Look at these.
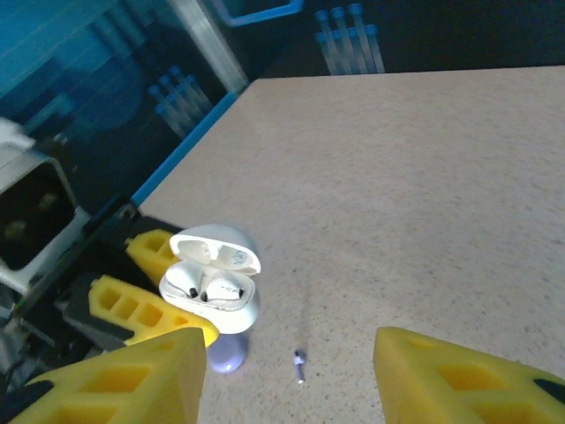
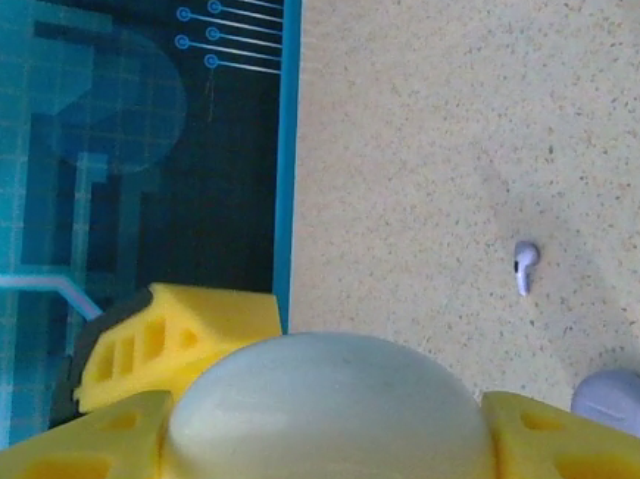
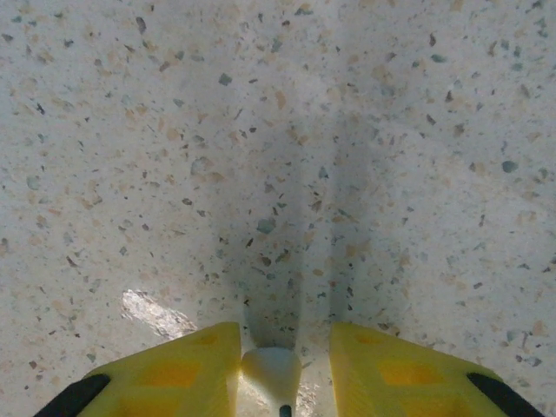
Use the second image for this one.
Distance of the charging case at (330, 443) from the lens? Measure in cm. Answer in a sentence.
It's roughly 7 centimeters from the lens.
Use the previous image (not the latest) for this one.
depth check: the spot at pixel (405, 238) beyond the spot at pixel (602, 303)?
Yes.
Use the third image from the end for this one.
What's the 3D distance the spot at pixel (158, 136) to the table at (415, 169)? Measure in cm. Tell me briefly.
63 centimeters or so.
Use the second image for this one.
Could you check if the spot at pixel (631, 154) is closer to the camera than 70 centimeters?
Yes.
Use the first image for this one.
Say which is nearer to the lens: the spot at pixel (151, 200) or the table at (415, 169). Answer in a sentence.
The table at (415, 169) is nearer.
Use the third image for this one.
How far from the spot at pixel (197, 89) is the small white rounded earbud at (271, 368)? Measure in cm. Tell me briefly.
About 8 centimeters.
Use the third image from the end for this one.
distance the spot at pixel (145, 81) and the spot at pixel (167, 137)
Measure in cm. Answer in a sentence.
I get 14 centimeters.
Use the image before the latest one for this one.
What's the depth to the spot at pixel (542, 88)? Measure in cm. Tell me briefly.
About 35 centimeters from the camera.
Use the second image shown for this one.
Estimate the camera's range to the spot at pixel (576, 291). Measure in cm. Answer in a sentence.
I'd estimate 32 centimeters.
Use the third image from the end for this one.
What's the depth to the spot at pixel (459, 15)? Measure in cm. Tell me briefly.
Close to 50 centimeters.
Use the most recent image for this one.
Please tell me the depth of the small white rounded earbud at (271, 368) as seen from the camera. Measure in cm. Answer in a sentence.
The small white rounded earbud at (271, 368) sits about 9 centimeters away.
